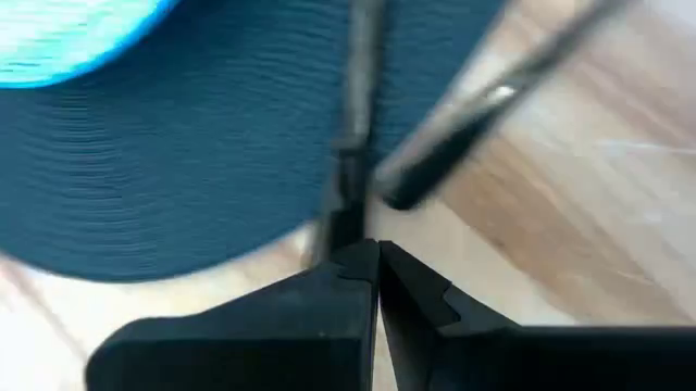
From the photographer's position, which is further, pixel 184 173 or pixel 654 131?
pixel 184 173

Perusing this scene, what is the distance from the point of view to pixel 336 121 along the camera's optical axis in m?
0.116

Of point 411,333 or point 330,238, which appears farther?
point 330,238

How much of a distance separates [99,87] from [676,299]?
0.685ft

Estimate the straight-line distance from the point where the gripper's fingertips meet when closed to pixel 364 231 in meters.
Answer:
0.012

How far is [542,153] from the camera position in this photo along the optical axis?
0.337 feet

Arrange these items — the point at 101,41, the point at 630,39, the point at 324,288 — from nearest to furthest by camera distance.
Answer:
the point at 324,288 < the point at 630,39 < the point at 101,41

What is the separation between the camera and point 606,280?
0.330 ft

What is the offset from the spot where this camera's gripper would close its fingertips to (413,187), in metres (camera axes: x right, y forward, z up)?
(0.011, 0.005, 0.022)

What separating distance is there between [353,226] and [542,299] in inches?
2.41

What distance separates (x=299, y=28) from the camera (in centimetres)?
11.6

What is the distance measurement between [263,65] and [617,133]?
0.109m

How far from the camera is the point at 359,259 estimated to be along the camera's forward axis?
88 mm

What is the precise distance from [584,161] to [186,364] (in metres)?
0.109

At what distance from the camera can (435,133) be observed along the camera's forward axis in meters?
0.110

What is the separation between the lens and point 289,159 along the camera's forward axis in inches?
4.78

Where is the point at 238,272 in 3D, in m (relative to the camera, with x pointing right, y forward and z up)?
(-0.041, 0.134, -0.028)

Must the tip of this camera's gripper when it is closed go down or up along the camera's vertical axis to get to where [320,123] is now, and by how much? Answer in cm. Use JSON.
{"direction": "up", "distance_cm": 4.3}

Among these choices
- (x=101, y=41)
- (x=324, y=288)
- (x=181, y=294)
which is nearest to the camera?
(x=324, y=288)

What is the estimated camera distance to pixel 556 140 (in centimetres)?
10.2

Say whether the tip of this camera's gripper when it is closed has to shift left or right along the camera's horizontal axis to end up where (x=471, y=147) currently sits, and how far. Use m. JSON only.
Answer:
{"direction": "right", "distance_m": 0.028}

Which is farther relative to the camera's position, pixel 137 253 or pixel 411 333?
pixel 137 253

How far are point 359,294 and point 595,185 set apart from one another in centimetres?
8.1

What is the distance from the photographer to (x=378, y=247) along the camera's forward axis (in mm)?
100

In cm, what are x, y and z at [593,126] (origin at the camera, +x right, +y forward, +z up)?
(6.9, 9.9, 2.0)

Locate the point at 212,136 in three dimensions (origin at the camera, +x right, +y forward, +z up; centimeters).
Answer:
(-4.8, 12.8, 2.2)
